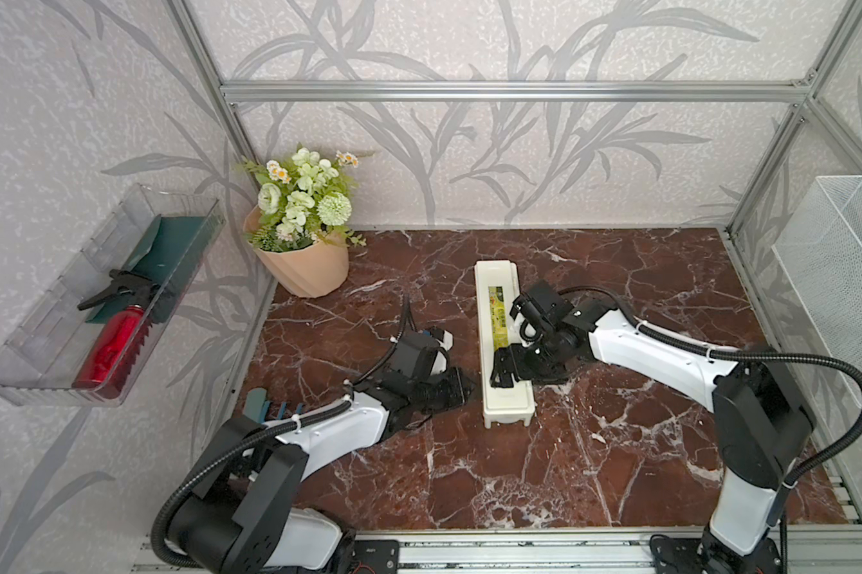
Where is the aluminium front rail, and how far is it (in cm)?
(812, 567), 76.4 cm
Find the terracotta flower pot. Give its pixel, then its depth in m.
(320, 268), 0.970 m
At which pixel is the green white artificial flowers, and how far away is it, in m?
(303, 202), 0.880 m
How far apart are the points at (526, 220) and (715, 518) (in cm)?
80.2
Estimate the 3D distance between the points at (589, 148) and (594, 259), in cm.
26.9
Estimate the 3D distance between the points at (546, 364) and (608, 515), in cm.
29.2
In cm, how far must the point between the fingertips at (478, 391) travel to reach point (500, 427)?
8.6
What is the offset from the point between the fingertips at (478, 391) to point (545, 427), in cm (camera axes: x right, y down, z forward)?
12.7, 7.3, 1.3
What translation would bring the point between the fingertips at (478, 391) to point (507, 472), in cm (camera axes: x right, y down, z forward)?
5.2, 13.6, -4.0
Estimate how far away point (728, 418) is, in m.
0.479
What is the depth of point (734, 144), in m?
1.091
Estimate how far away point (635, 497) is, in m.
0.825
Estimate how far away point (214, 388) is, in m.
0.974
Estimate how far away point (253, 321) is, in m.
1.112
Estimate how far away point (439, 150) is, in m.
1.100
